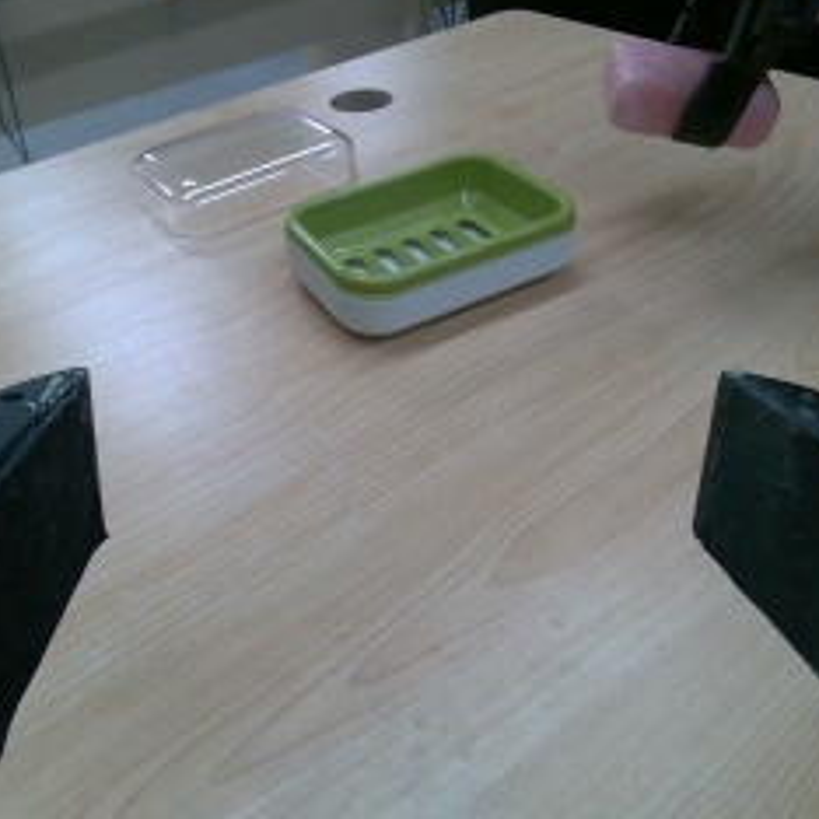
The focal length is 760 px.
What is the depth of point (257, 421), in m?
0.33
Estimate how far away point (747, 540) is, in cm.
9.2
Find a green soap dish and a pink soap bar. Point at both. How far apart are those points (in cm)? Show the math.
Green soap dish: pixel (477, 250), depth ~ 35.0 cm
Pink soap bar: pixel (652, 71), depth ~ 36.5 cm
Gap in the image plane ~ 12.6 cm
Depth gap = 36.5 - 35.0 = 1.5 cm
Distance = sqrt(gap in the image plane**2 + depth gap**2) = sqrt(12.6**2 + 1.5**2) = 12.7 cm
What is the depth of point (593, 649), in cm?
23.6
